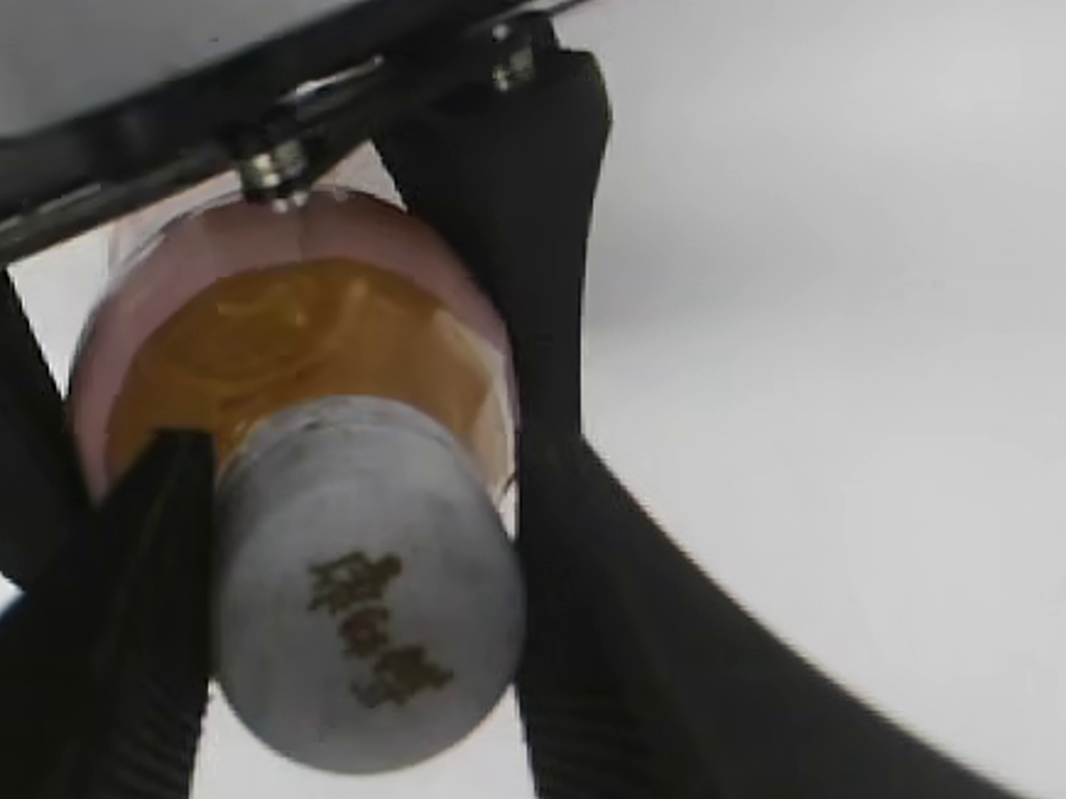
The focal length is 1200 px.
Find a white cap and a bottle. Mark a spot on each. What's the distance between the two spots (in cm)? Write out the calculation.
White cap: pixel (366, 636), depth ≈ 9.8 cm
Bottle: pixel (317, 334), depth ≈ 13.4 cm
Gap across the image ≈ 2.3 cm
Depth gap = 13.4 - 9.8 = 3.6 cm
Distance = √(gap across the image² + depth gap²) = √(2.3² + 3.6²) = 4.3 cm
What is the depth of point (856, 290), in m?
0.34
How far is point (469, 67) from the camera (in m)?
0.15
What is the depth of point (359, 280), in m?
0.14
